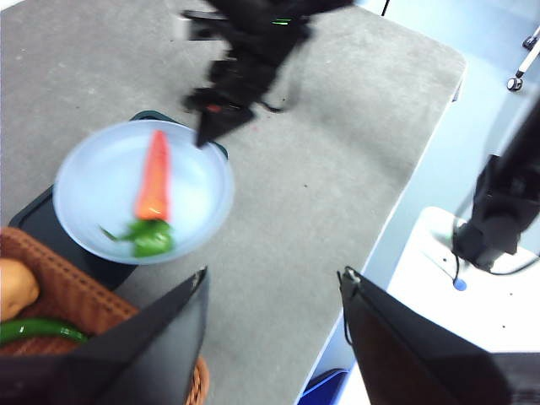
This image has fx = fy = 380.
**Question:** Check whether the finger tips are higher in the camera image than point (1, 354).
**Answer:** yes

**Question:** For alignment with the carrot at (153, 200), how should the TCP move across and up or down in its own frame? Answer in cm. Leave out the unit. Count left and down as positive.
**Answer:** (15.9, 9.8)

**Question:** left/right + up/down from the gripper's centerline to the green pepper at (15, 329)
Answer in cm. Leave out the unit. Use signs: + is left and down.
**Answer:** (25.4, 17.5)

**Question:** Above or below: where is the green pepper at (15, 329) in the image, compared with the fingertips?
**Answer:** below

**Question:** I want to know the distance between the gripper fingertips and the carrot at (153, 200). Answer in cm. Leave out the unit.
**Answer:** 39.6

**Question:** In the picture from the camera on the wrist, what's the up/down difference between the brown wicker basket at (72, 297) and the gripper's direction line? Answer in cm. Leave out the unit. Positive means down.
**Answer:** 15.6

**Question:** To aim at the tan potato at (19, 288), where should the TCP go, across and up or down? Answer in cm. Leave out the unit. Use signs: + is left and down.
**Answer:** (25.6, 14.3)

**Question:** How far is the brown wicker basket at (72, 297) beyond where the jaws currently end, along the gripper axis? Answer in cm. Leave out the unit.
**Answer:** 21.9

